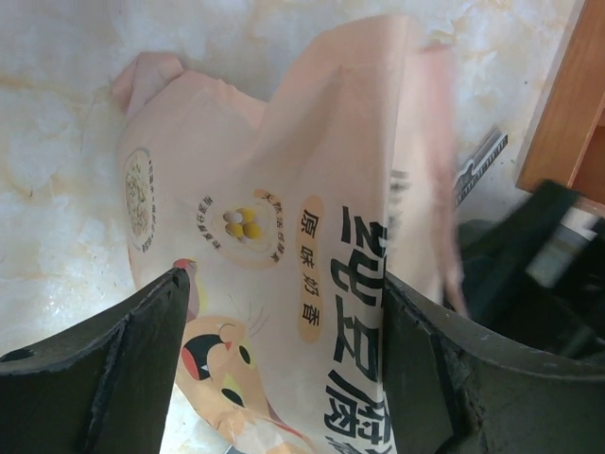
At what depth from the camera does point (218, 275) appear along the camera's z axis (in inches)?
6.60

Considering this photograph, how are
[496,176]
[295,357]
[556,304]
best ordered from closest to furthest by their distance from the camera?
[295,357], [556,304], [496,176]

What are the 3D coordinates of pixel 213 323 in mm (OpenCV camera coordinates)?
(-39, 42, 176)

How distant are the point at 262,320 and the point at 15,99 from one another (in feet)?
0.590

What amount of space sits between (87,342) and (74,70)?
0.196 meters

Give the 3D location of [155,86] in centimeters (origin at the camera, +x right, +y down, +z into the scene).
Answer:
(-8.8, -8.4, 23.9)

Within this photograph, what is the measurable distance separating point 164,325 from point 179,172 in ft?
0.256

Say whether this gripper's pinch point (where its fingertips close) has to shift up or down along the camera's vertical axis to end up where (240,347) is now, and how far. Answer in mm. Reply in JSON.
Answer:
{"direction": "down", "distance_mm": 31}

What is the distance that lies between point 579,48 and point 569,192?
267 millimetres

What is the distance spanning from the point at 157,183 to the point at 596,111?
395 millimetres

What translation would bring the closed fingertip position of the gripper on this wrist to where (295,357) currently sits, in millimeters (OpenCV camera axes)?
(6, 28, 0)

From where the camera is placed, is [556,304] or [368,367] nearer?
[368,367]

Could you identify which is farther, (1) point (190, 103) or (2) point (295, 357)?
(1) point (190, 103)

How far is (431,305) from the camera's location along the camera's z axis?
110 mm

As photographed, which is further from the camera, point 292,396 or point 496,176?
point 496,176

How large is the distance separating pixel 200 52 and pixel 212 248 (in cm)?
14.4

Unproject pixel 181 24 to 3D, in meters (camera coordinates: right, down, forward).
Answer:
(-0.072, -0.121, 0.238)

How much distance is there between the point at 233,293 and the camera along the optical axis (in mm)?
165

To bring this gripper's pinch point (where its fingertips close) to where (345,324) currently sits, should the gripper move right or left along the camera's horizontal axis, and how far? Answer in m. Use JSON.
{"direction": "right", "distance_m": 0.022}

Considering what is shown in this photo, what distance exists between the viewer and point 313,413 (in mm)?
149

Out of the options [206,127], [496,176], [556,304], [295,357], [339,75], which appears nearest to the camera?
[339,75]

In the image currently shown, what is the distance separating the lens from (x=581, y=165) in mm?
462

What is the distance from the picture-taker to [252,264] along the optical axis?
0.156 metres

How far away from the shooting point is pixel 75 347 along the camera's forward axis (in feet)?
0.246

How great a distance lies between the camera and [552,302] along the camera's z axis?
22.0 centimetres

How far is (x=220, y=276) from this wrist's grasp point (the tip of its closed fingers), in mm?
31

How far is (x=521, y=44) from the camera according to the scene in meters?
0.380
